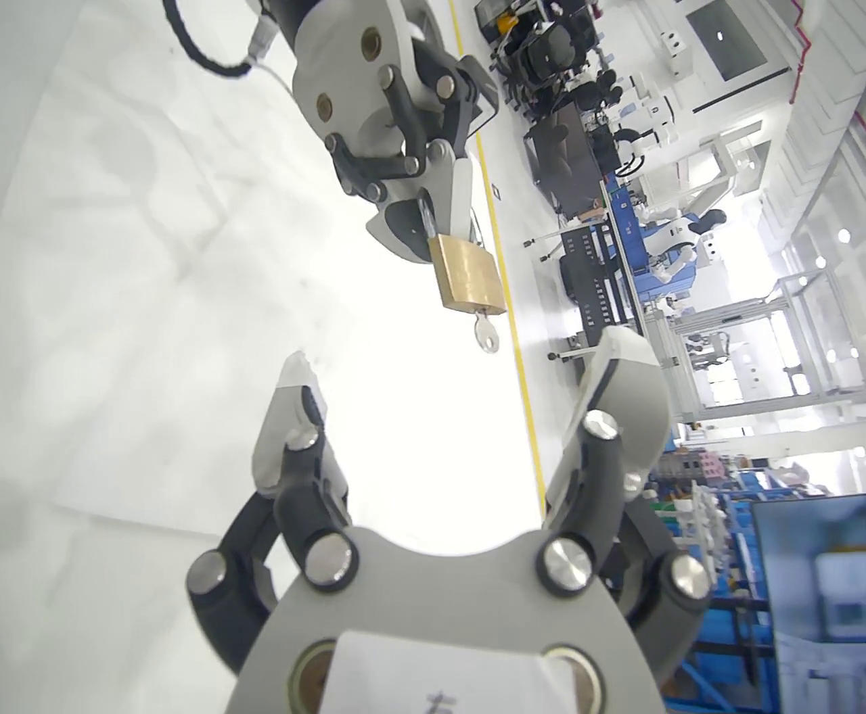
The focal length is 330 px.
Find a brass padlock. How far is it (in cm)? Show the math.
Position in the image: (468, 272)
Edges: (458, 238), (477, 314)
Size in the image = √((477 - 458)² + (314 - 238)²) = 78 px
Physical size ≈ 3.7 cm
Depth = focal length × physical size / size in the image = 330 × 3.7 / 78 = 15.7 cm
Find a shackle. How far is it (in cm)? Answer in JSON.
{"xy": [424, 209], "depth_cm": 15.4}
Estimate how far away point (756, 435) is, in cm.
477.4
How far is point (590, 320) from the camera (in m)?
2.751
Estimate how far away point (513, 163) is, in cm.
342.7
